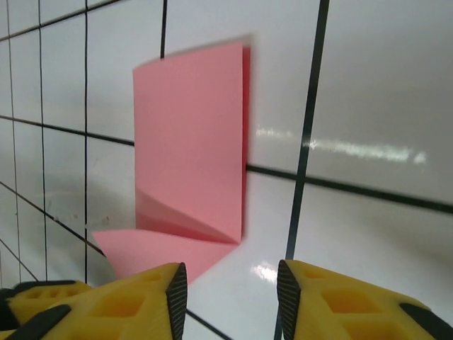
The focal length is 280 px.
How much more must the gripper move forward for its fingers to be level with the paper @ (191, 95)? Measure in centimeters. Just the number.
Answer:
9.5
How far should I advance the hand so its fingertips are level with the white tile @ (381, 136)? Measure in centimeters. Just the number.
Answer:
3.0
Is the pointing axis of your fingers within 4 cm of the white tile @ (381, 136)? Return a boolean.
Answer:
false
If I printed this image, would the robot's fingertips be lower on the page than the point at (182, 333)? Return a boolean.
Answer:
false
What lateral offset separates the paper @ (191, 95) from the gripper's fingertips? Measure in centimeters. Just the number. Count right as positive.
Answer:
-2.2
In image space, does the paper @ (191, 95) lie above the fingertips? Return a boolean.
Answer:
true
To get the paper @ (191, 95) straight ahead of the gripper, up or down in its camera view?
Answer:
up
